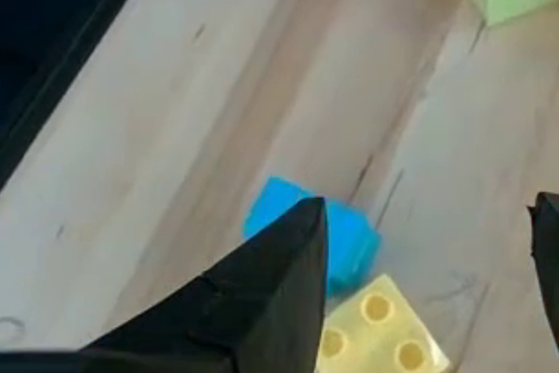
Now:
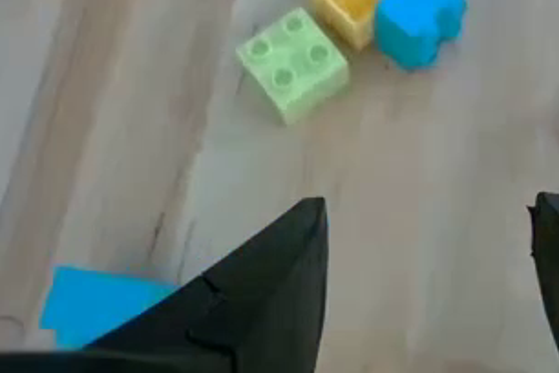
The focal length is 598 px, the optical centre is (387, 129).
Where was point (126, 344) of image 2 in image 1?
on the gripper
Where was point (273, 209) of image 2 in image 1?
[492, 175]
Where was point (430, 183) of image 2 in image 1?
out of view
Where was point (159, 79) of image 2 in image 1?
[393, 19]
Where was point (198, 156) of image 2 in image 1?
[419, 103]
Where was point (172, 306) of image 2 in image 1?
on the gripper
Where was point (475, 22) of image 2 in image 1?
out of view
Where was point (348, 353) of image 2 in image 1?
[554, 357]
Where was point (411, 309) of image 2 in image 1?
out of view
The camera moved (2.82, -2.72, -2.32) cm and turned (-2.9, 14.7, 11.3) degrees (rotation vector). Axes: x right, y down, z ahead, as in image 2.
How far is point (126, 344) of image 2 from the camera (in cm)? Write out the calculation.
Match in image 1: it moves with the camera, so can't triangulate
Depth ≈ 5.8 cm
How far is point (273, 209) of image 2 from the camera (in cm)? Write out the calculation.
Match in image 1: (492, 175)
Lens distortion: small
Corrected for the turn = (492, 175) rotated by (2.9, -14.7, -11.3) degrees = (342, 138)
Shift in y = 138 - 209 = -71 px
Pixels from centre = 138 - 129 = 9 px
Depth = (focal length · move down - pixels from centre · move ahead) / shift = (598 · (-2.72) - 9 · (-2.32)) / (-71) = (-1626.56 - (-20.88)) / (-71) = -1605.68 / (-71) = 22.6 cm
